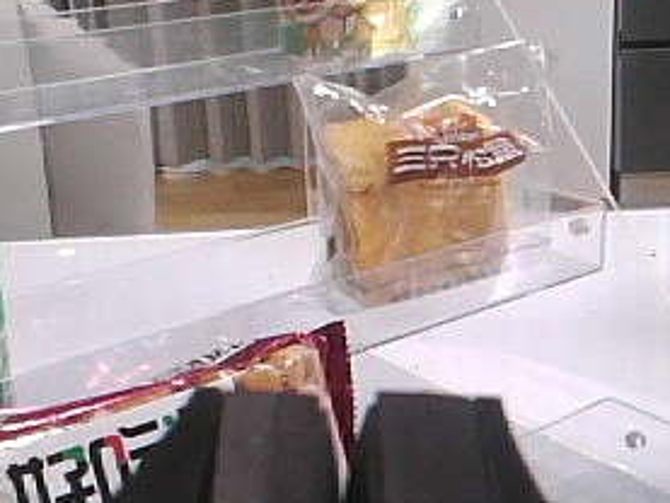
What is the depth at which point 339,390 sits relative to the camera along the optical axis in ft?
1.321

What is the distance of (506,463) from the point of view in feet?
0.340

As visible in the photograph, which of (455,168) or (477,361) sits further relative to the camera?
(477,361)

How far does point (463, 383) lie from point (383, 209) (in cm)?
21.0

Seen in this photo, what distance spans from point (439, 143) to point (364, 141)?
3.0 centimetres

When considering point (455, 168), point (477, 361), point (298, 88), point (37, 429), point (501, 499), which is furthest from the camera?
point (477, 361)

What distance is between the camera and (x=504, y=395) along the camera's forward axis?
0.638 m

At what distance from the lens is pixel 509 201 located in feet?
1.603

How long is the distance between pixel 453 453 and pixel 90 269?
800 mm

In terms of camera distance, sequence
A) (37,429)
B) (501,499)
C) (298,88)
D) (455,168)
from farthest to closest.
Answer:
1. (298,88)
2. (455,168)
3. (37,429)
4. (501,499)

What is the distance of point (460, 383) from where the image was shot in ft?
2.149

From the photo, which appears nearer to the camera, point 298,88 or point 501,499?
point 501,499

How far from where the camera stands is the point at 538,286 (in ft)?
1.670

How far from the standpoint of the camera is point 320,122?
1.605ft

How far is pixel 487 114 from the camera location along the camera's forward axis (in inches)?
19.17

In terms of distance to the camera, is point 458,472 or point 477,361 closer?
point 458,472

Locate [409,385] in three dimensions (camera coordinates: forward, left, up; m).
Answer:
(0.652, -0.041, -0.073)

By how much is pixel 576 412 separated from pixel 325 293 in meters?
0.212

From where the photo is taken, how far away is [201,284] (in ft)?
2.745

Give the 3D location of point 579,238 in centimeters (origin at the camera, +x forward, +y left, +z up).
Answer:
(52.0, -10.7, 0.6)

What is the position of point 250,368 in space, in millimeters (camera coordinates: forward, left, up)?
(382, 27, -38)

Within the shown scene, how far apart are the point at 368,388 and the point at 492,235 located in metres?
0.187

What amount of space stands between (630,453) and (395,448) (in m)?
0.489
